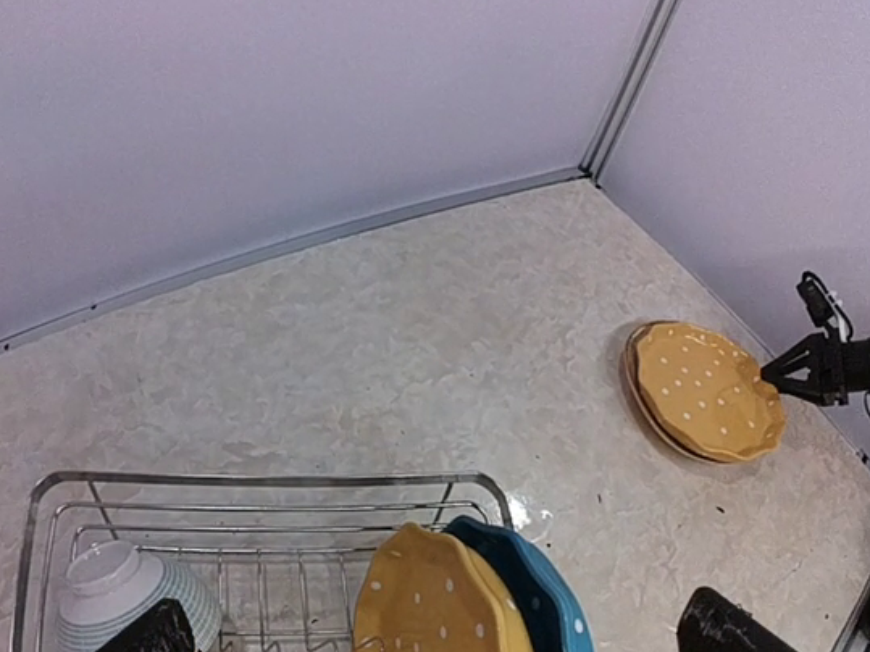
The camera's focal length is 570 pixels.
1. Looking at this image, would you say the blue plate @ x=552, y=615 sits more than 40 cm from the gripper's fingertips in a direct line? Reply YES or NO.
NO
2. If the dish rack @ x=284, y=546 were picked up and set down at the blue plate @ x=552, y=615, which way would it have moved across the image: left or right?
right
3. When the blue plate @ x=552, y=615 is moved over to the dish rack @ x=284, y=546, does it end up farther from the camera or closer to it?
farther
